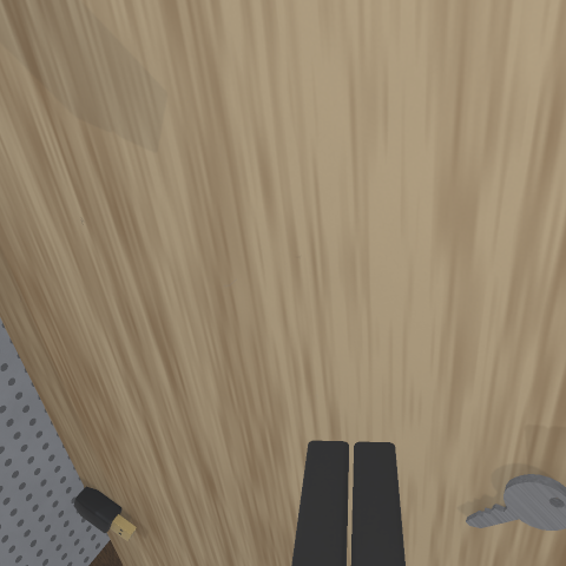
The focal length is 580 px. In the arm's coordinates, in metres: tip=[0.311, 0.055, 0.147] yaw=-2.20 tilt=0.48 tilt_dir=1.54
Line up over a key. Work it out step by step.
Key: pixel (532, 505)
Where the gripper would land: (433, 327)
Error right in the picture: about 0.036 m
Error up in the picture: about -0.051 m
Picture right, in the arm's axes = (cos(yaw), sin(yaw)) = (cos(-2.20), sin(-2.20)) = (-0.589, -0.808)
Picture up, in the arm's axes = (-sin(yaw), cos(yaw)) = (0.808, -0.589)
Move = error right * picture right + error up * picture up = 0.036 * (-0.589, -0.808) + (-0.051) * (0.808, -0.589) = (-0.062, 0.001) m
New position = tip + move = (0.311, 0.055) + (-0.062, 0.001) = (0.249, 0.056) m
Distance to move = sqrt((-0.062)^2 + 0.001^2) = 0.062 m
Lined up before the move (within 0.02 m)? 0.062 >= 0.02, so no
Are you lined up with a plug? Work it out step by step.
Plug: pixel (103, 513)
Where the gripper would land: (433, 327)
Error right in the picture: about -0.155 m
Error up in the picture: about -0.177 m
Picture right, in the arm's axes = (cos(yaw), sin(yaw)) = (cos(-2.20), sin(-2.20)) = (-0.589, -0.808)
Picture up, in the arm's axes = (-sin(yaw), cos(yaw)) = (0.808, -0.589)
Move = error right * picture right + error up * picture up = -0.155 * (-0.589, -0.808) + (-0.177) * (0.808, -0.589) = (-0.052, 0.229) m
New position = tip + move = (0.311, 0.055) + (-0.052, 0.229) = (0.259, 0.284) m
Distance to move = sqrt((-0.052)^2 + 0.229^2) = 0.235 m
Lined up (within 0.02 m)? 0.235 >= 0.02, so no
